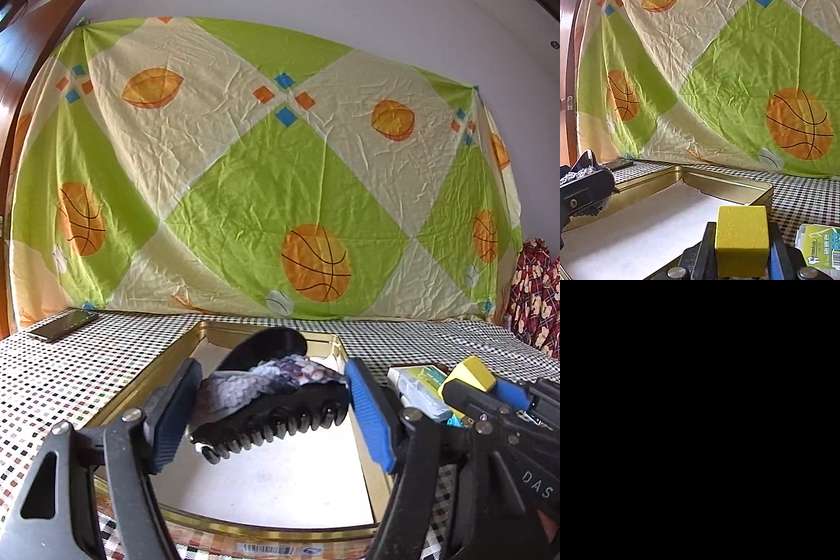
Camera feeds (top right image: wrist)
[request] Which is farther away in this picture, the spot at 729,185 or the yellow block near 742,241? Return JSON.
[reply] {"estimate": "spot at 729,185"}
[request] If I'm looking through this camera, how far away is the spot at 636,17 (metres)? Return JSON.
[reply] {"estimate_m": 0.614}
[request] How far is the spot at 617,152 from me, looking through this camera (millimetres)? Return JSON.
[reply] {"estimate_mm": 738}
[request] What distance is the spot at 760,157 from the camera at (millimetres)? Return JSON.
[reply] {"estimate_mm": 537}
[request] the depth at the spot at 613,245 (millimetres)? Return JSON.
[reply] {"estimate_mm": 240}
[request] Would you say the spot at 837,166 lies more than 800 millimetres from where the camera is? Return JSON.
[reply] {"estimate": false}
